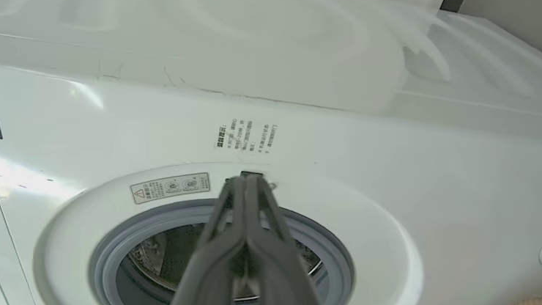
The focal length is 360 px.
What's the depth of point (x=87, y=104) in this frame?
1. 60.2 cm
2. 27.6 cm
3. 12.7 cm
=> 2
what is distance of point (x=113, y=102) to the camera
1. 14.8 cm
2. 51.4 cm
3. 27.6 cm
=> 3
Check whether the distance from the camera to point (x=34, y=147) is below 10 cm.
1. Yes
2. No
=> 2
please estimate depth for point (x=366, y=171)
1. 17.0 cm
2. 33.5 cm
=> 2
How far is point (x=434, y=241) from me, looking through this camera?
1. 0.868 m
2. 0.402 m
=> 2
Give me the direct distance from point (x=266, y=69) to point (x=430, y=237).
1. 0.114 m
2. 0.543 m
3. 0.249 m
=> 3
